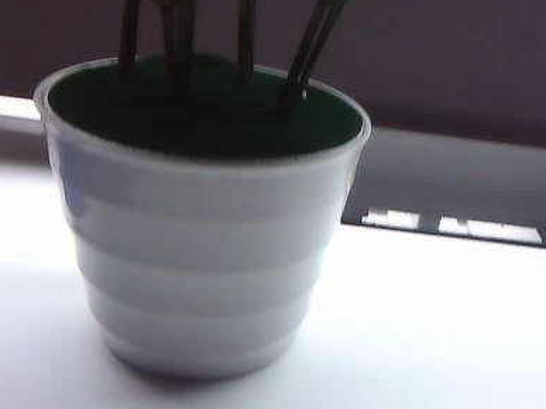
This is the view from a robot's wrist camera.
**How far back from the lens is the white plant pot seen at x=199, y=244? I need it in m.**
0.291

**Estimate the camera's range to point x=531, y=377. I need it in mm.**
363

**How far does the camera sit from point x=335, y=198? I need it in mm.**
313

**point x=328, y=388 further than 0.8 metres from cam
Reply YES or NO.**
NO

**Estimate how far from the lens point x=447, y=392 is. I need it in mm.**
346

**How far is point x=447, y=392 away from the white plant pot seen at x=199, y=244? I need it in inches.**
6.5

